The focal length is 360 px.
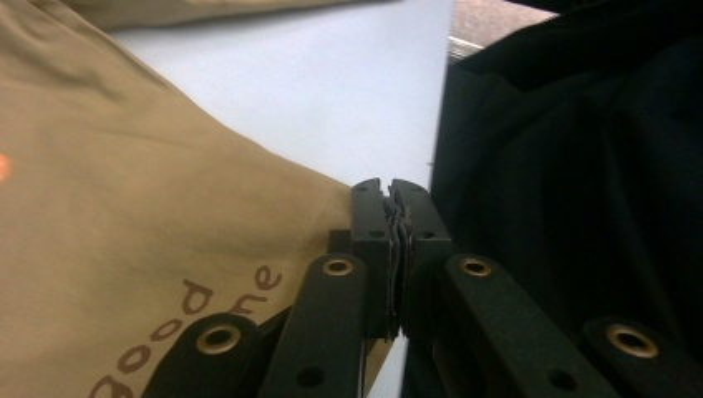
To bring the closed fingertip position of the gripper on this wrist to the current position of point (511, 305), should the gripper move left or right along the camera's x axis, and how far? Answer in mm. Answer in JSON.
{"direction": "right", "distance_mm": 18}

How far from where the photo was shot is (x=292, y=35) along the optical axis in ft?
0.724

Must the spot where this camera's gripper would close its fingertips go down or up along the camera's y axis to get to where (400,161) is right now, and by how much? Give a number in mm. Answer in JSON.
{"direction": "up", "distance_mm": 27}

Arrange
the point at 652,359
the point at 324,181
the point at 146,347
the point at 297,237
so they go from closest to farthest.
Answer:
the point at 652,359 → the point at 146,347 → the point at 297,237 → the point at 324,181

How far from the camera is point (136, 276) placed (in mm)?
121

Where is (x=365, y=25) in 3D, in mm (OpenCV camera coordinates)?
(9, -116, 239)

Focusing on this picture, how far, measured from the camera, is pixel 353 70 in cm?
21.5

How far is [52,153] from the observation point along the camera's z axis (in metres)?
0.155

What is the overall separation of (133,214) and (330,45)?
0.492 feet

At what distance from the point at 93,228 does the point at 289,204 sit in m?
0.072

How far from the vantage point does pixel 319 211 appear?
0.151 meters

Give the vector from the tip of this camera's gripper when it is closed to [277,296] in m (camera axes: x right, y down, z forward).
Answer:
(-0.036, 0.026, 0.013)

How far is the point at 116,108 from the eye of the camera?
16.9 cm

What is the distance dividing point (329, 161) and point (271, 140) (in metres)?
0.031

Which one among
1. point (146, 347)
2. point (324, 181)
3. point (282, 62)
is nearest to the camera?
point (146, 347)

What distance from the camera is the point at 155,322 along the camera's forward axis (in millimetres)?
111

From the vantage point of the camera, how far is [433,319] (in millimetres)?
83

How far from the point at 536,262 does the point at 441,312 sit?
0.410ft

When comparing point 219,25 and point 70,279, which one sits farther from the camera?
point 219,25

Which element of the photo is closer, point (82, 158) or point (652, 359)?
point (652, 359)

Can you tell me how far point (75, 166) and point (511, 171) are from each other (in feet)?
0.710

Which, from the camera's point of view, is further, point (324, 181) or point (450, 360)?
point (324, 181)

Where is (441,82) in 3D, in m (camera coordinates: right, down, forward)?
(0.056, -0.073, 0.224)

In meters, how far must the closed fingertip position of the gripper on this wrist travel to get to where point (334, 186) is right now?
0.054

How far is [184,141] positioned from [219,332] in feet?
0.425

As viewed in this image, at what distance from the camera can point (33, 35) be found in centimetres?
16.8

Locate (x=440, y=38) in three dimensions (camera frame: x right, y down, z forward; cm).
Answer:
(6.1, -11.0, 24.6)
